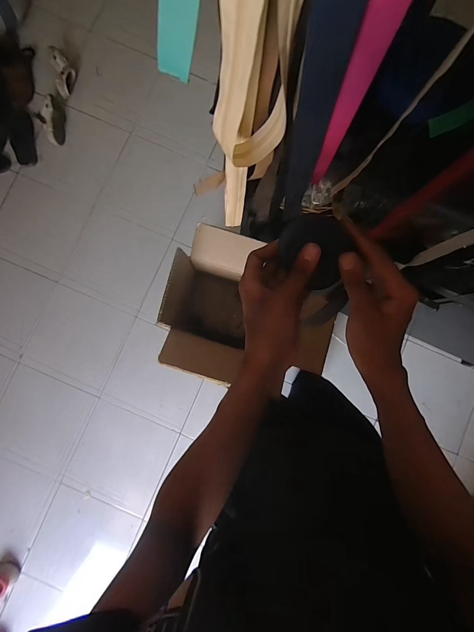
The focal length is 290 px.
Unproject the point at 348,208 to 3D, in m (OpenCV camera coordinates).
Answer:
(0.235, -0.227, 0.621)

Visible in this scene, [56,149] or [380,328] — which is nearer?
[380,328]

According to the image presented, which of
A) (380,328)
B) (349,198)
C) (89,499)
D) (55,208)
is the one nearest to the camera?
(380,328)

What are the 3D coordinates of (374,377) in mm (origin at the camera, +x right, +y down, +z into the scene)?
(134, 60, 287)

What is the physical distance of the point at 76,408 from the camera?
4.379 feet

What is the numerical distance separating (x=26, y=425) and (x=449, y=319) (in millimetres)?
1903

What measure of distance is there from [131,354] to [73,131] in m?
1.09

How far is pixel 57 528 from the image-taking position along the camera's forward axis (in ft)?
4.15

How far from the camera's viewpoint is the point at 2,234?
1.36 m

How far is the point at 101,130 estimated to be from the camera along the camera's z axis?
1.38 meters

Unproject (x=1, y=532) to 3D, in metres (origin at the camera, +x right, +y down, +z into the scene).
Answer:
(-1.020, 0.937, 1.272)

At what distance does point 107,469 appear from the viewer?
130.0 centimetres

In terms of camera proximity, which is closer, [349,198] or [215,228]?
[349,198]

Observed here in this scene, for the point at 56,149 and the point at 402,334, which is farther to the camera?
the point at 56,149

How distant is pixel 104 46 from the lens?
1327 millimetres

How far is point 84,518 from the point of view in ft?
4.13

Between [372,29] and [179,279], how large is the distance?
53.4 centimetres

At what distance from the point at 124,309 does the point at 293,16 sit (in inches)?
50.68

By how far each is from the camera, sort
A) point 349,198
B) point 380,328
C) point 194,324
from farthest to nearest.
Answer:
point 194,324
point 349,198
point 380,328

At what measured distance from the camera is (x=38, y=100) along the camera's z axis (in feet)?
4.41

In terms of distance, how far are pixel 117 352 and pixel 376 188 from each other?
1213 mm

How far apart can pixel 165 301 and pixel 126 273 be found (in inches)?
32.74

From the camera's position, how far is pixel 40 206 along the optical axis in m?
1.39
